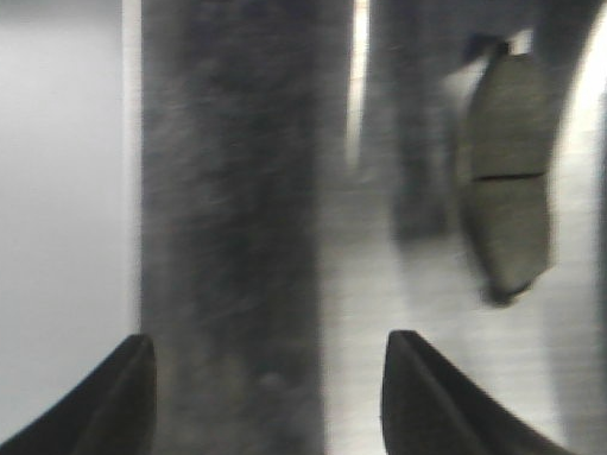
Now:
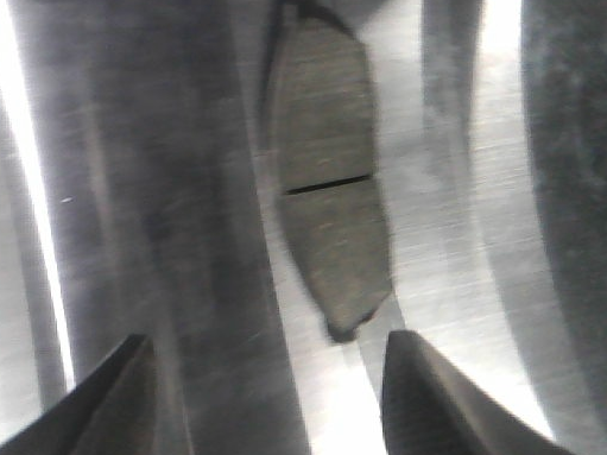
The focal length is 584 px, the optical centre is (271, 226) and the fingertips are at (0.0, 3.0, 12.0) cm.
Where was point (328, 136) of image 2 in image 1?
[514, 140]
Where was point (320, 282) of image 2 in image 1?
[495, 250]
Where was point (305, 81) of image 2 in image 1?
[501, 98]
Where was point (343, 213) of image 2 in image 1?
[521, 198]
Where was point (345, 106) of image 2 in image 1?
[530, 119]
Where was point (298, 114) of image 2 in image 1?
[493, 122]
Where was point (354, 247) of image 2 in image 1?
[528, 226]
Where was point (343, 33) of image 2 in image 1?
[535, 66]
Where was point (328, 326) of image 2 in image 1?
[491, 289]
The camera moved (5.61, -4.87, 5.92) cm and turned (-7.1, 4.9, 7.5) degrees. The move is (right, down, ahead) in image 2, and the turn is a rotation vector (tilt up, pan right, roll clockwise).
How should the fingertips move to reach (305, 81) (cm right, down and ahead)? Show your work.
Match in image 1: (501, 98)
Lens distortion: small
With the camera's turn undone = (501, 98) rotated by (7.1, -4.9, -7.5) degrees = (429, -2)
Shift in x = 429 − 305 = 124 px
Pixels from centre = 429 − 271 = 158 px
Depth = (focal length × move right − pixels from centre × move ahead) / shift = (584 × 5.61 − 158 × 5.92) / 124 = (3276.24 − 935.36) / 124 = 2340.88 / 124 = 18.9 cm
Right of the camera = (x − centre x) × depth / focal length = (305 − 271) × 18.9 / 584 = 1.1 cm
Down from the camera = (y − centre y) × depth / focal length = (81 − 226) × 18.9 / 584 = -4.7 cm
From the fingertips = (right, down, depth) − fingertips = (1.1, -4.7, 18.9) − (0.0, 3.0, 12.0) = (1.1, -7.7, 6.9) cm
Between the fingers? no
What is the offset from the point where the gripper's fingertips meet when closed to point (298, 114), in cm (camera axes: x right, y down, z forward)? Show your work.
Match in image 1: (493, 122)
Lens distortion: small
With the camera's turn undone = (493, 122) rotated by (7.1, -4.9, -7.5) degrees = (424, 24)
Shift in x = 424 − 298 = 126 px
Pixels from centre = 424 − 271 = 153 px
Depth = (focal length × move right − pixels from centre × move ahead) / shift = (584 × 5.61 − 153 × 5.92) / 126 = (3276.24 − 905.76) / 126 = 2370.48 / 126 = 18.8 cm
Right of the camera = (x − centre x) × depth / focal length = (298 − 271) × 18.8 / 584 = 0.9 cm
Down from the camera = (y − centre y) × depth / focal length = (114 − 226) × 18.8 / 584 = -3.6 cm
From the fingertips = (right, down, depth) − fingertips = (0.9, -3.6, 18.8) − (0.0, 3.0, 12.0) = (0.9, -6.6, 6.8) cm
Between the fingers? no
